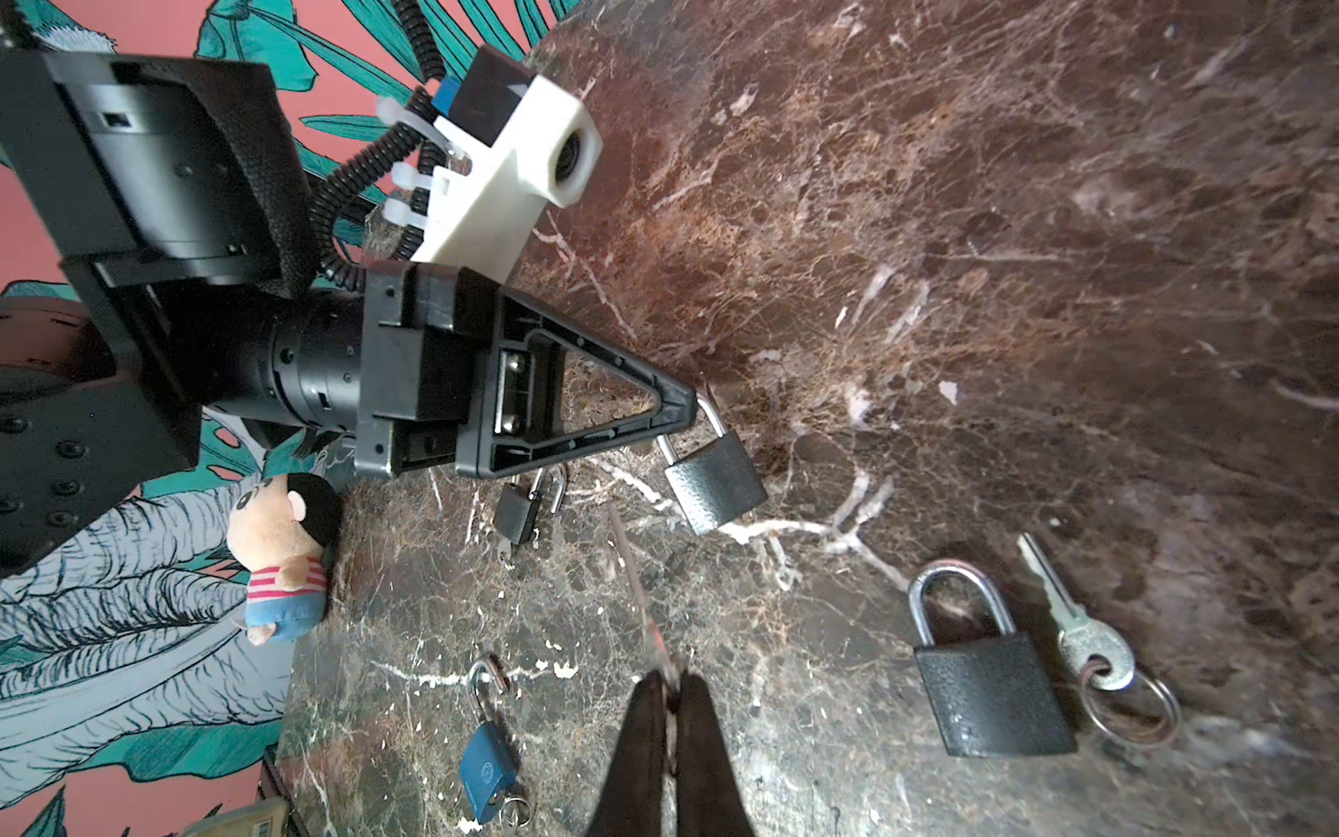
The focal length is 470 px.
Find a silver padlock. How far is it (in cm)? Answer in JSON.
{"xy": [713, 478], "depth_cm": 17.5}
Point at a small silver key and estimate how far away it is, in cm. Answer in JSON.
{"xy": [1090, 637], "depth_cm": 12.6}
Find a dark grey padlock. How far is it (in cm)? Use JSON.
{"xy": [987, 684], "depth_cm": 13.2}
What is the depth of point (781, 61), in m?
0.230
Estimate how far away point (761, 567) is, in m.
0.196
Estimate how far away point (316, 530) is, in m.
0.535
